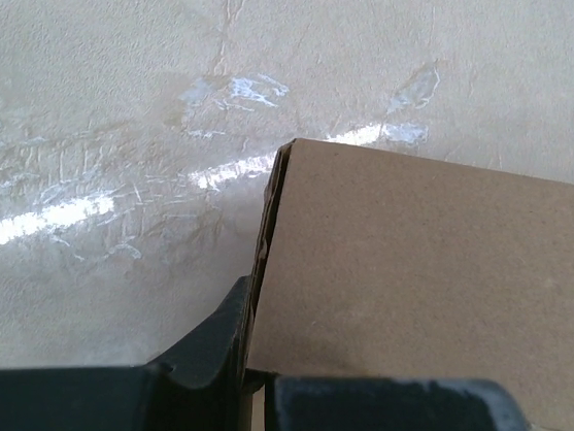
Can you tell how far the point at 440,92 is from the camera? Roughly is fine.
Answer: Roughly 19 cm.
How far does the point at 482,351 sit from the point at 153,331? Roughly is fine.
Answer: Estimated: 13 cm.
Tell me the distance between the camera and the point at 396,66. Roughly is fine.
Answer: The camera is 19 cm from the point at 396,66.
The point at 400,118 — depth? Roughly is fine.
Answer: About 19 cm.
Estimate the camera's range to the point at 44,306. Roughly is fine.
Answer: Its depth is about 15 cm.
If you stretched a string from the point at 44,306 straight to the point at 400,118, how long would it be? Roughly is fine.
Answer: Roughly 17 cm.
